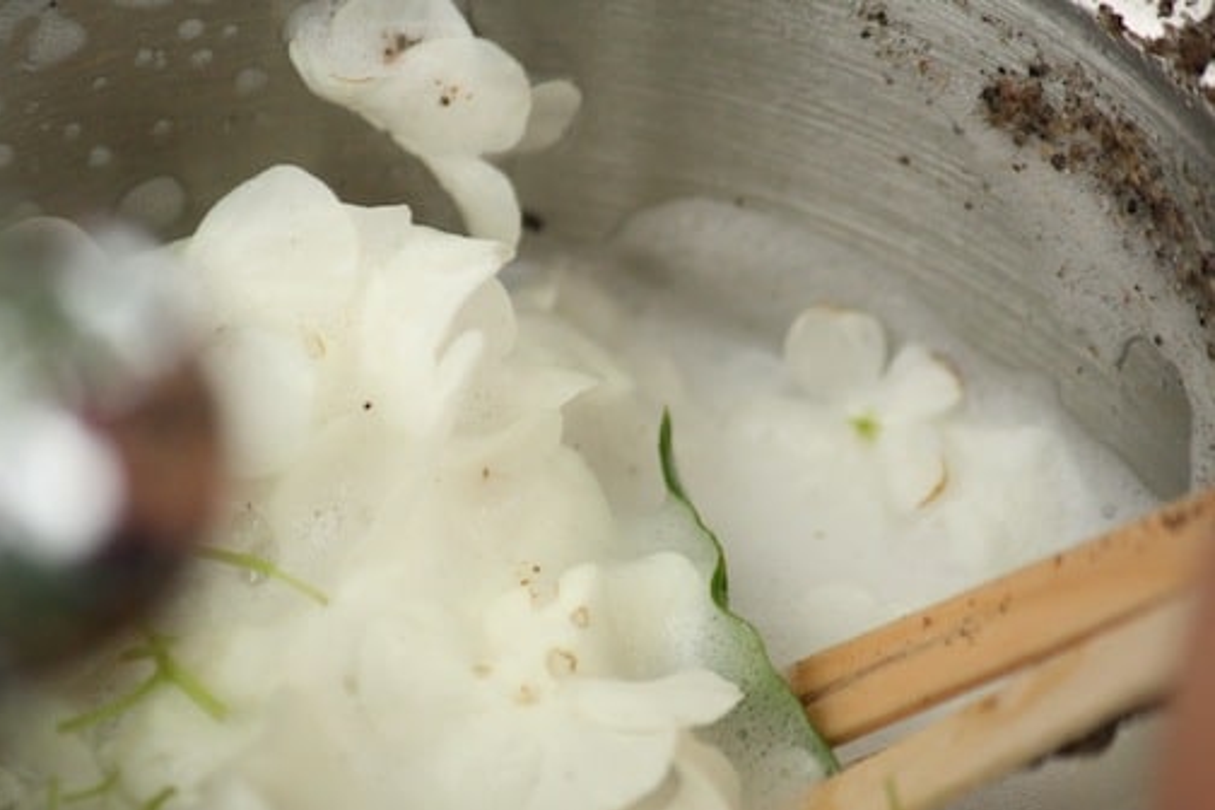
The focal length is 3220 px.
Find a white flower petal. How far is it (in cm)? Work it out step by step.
Pixel: (654, 700)
Edge pixels: (572, 702), (741, 697)
Span in the image = sqrt((741 - 572)^2 + (702 - 697)^2) = 169 px
Real span: about 1.6 cm
Distance from the camera = focal length * real span / span in the image = 3220 * 1.6 / 169 = 30.5 cm
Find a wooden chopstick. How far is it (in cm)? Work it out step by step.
Pixel: (1004, 625)
Edge pixels: (806, 707), (1211, 529)
Span in the image = sqrt((1211 - 806)^2 + (707 - 529)^2) = 442 px
Real span: about 3.9 cm
Distance from the camera = focal length * real span / span in the image = 3220 * 3.9 / 442 = 28.4 cm
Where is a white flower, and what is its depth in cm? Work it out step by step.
Pixel: (878, 396)
Edge pixels: (808, 309), (946, 483)
Span in the image = sqrt((946 - 808)^2 + (483 - 309)^2) = 222 px
Real span: about 2.4 cm
Distance from the camera = focal length * real span / span in the image = 3220 * 2.4 / 222 = 34.8 cm
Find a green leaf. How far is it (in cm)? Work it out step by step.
Pixel: (746, 659)
Edge pixels: (664, 413), (823, 770)
Span in the image = sqrt((823 - 664)^2 + (770 - 413)^2) = 391 px
Real span: about 3.7 cm
Distance from the camera = focal length * real span / span in the image = 3220 * 3.7 / 391 = 30.5 cm
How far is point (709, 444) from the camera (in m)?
0.35
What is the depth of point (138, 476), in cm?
26.0
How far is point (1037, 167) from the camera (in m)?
0.33
